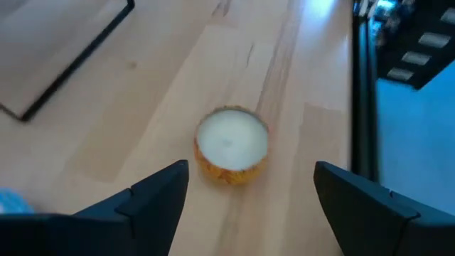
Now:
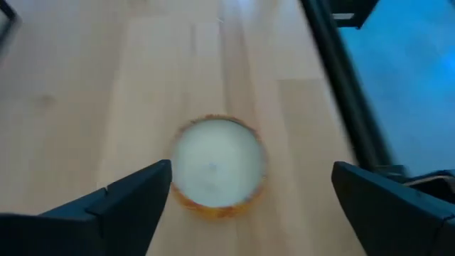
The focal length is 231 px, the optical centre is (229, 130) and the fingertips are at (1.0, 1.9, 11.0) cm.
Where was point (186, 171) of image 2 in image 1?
[209, 137]
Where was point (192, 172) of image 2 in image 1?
[212, 140]
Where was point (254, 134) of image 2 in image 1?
[267, 130]
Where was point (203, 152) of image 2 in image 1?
[225, 129]
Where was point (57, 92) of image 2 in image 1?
[142, 61]
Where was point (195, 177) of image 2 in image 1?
[213, 144]
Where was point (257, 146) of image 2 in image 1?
[267, 139]
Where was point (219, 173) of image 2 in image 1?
[231, 147]
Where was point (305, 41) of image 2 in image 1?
[342, 81]
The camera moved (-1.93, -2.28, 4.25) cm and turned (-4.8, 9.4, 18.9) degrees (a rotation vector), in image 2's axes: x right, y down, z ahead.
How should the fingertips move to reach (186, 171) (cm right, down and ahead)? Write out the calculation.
Same point in image 1: (209, 137)
Lens distortion: small
With the camera's turn undone = (209, 137) rotated by (4.8, -9.4, -18.9) degrees = (171, 130)
Disparity in y = 130 - 171 = -41 px
Pixels from centre = 130 - 130 = 0 px
Depth = (focal length · move down - pixels from centre · move ahead) / disparity = (231 · (-2.28) - 0 · 4.25) / (-41) = (-526.68 - 0) / (-41) = -526.68 / (-41) = 12.8 cm
Right of the camera = (x - centre x) · depth / focal length = (186 - 229) · 12.8 / 231 = -2.4 cm
Down from the camera = (y - centre y) · depth / focal length = (171 - 130) · 12.8 / 231 = 2.3 cm
Offset = (right, down, depth) - fingertips = (-2.4, 2.3, 12.8) - (1.0, 1.9, 11.0) = (-3.4, 0.4, 1.8) cm
Would the fingertips close on that exact spot? no
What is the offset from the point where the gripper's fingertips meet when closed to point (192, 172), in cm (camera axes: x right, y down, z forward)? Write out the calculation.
Same point in image 1: (212, 140)
Lens distortion: small
With the camera's turn undone = (212, 140) rotated by (4.8, -9.4, -18.9) degrees = (175, 132)
Disparity in y = 132 - 172 = -40 px
Pixels from centre = 132 - 130 = 2 px
Depth = (focal length · move down - pixels from centre · move ahead) / disparity = (231 · (-2.28) - 2 · 4.25) / (-40) = (-526.68 - 8.5) / (-40) = -535.18 / (-40) = 13.4 cm
Right of the camera = (x - centre x) · depth / focal length = (192 - 229) · 13.4 / 231 = -2.1 cm
Down from the camera = (y - centre y) · depth / focal length = (172 - 130) · 13.4 / 231 = 2.4 cm
Offset = (right, down, depth) - fingertips = (-2.1, 2.4, 13.4) - (1.0, 1.9, 11.0) = (-3.1, 0.5, 2.4) cm
Would the fingertips close on that exact spot? no
